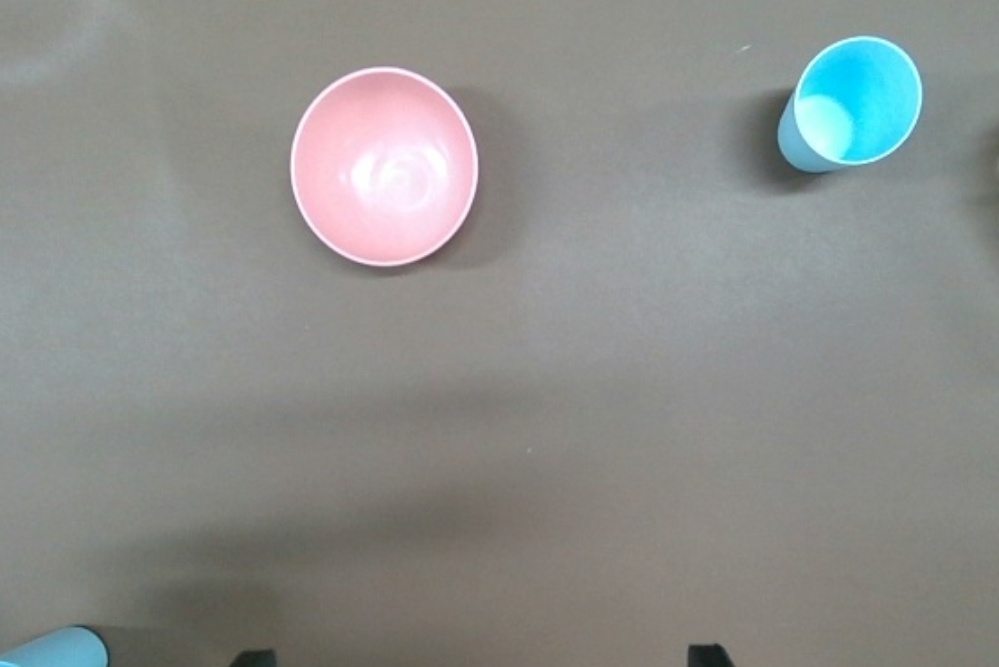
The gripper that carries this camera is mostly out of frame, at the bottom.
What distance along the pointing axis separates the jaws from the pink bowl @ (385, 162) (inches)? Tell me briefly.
14.8 inches from the fingertips.

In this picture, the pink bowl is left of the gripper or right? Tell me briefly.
Left, as far as I can tell.

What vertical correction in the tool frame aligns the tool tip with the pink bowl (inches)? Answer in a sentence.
That's 7.7 inches up, gripper frame.

